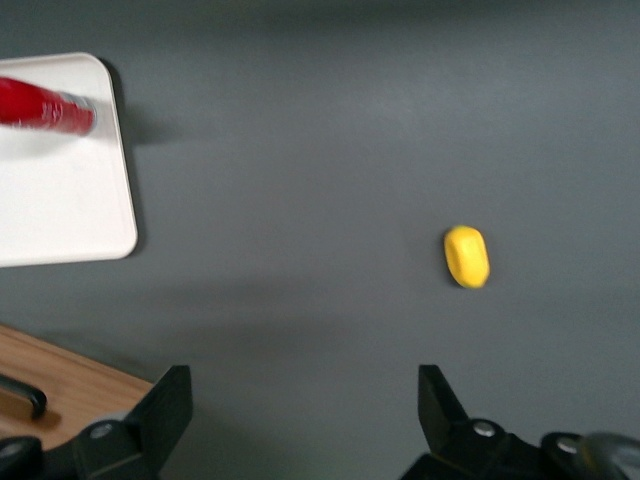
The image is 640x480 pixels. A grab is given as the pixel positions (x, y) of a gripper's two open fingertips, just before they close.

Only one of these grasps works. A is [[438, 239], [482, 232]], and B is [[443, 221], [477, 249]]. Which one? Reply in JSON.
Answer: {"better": "A", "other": "finger_hits_object"}

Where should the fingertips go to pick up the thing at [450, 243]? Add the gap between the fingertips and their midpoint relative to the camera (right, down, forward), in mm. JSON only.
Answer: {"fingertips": [[439, 260], [487, 249]], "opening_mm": 65, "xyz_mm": [185, 19, 514]}

